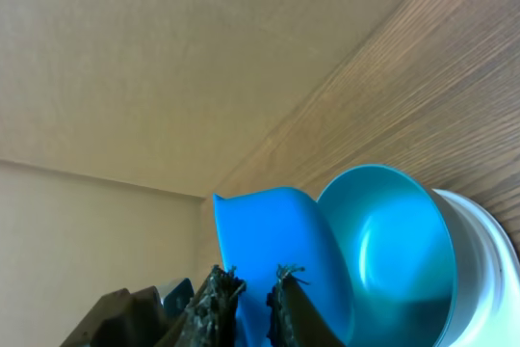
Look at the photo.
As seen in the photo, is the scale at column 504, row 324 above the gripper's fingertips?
no

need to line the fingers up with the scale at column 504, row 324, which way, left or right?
right

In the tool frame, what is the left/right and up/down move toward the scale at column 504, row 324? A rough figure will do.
right: 18 cm, down: 13 cm

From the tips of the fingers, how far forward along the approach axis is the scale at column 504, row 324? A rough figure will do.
9 cm

